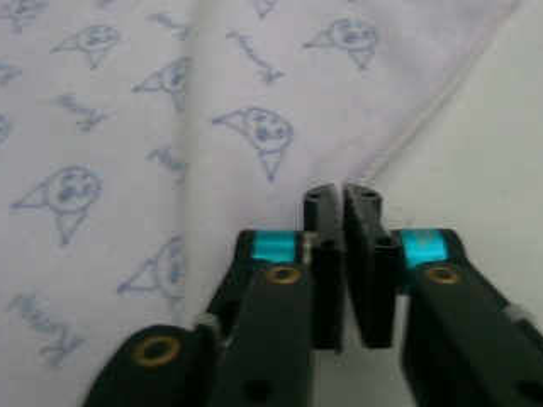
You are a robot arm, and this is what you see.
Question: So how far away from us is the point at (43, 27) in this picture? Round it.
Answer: approximately 7 inches

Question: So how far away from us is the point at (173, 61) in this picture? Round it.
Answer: approximately 7 inches

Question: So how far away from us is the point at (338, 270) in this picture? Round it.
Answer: approximately 3 inches

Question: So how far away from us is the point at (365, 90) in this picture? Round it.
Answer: approximately 6 inches

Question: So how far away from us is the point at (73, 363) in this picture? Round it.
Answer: approximately 4 inches

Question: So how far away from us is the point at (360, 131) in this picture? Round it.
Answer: approximately 5 inches

